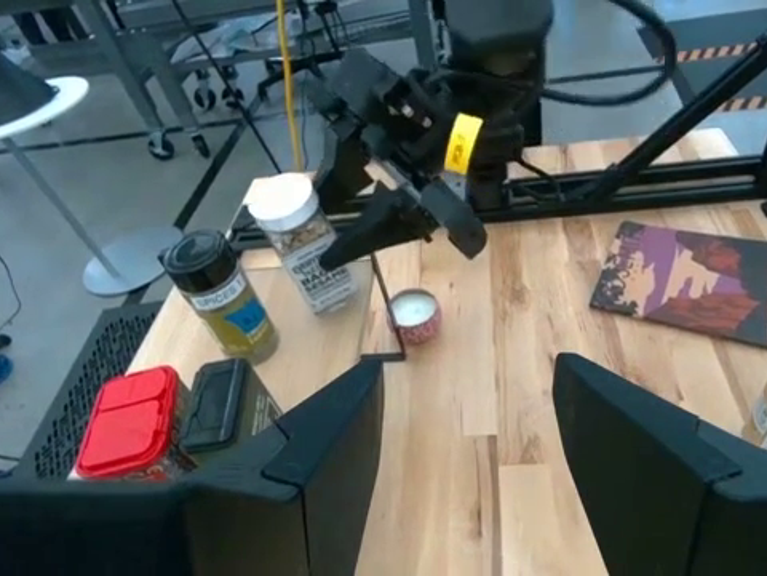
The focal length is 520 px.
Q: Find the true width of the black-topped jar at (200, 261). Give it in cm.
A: 4 centimeters.
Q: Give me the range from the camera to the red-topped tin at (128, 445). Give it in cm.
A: 27 centimeters.
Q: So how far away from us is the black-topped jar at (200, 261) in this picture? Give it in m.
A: 0.34 meters.
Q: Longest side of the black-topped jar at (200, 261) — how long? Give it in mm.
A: 111 millimeters.
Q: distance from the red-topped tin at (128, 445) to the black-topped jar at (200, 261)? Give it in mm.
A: 123 millimeters.
